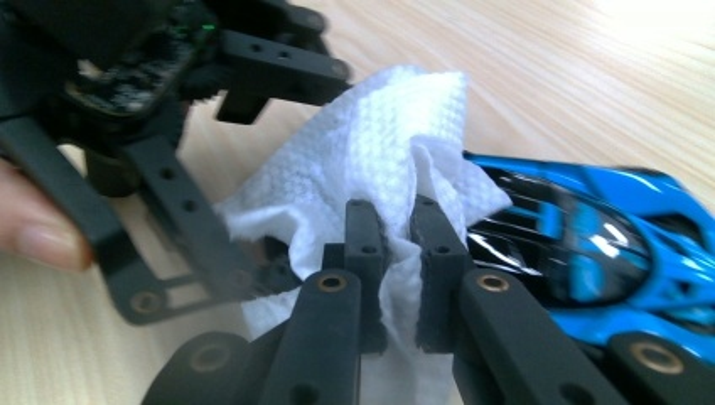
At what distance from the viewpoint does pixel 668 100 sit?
6.58 inches

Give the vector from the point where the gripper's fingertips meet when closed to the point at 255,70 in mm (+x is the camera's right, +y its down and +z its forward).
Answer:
(-43, -51, 12)

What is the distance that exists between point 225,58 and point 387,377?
0.10 m

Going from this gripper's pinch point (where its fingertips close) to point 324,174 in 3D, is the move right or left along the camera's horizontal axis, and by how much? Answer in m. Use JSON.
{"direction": "left", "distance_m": 0.018}

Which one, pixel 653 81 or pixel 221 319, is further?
pixel 653 81

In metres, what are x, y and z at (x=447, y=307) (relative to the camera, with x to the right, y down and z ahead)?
(0.019, 0.022, 0.075)

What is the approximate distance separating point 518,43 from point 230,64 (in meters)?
0.16

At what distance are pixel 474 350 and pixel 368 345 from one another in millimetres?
22

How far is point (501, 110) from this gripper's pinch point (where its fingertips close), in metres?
0.10

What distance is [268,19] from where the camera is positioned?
13.1 cm

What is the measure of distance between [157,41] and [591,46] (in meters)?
0.21

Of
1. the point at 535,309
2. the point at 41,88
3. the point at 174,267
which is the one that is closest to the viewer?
the point at 535,309

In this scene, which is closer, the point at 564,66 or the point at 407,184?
the point at 407,184

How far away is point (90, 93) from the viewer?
8.5cm

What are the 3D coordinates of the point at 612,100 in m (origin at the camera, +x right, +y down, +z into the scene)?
(0.121, -0.048, 0.172)

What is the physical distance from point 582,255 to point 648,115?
4.01 inches

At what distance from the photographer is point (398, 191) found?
0.09 m

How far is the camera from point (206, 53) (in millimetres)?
113

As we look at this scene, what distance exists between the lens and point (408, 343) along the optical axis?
8.0cm

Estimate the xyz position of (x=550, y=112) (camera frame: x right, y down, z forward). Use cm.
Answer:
(9.2, -4.3, 17.3)

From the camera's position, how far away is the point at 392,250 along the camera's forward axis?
0.269 ft

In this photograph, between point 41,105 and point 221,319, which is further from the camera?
point 221,319

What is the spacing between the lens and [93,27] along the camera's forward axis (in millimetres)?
69

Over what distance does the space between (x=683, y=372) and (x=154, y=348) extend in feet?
0.50

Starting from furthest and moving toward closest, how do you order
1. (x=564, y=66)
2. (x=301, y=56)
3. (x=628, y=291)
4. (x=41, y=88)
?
(x=564, y=66), (x=301, y=56), (x=628, y=291), (x=41, y=88)

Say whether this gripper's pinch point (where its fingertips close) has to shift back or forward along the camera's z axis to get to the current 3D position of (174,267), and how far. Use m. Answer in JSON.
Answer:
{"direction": "forward", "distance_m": 0.044}

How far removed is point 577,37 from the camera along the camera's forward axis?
0.20m
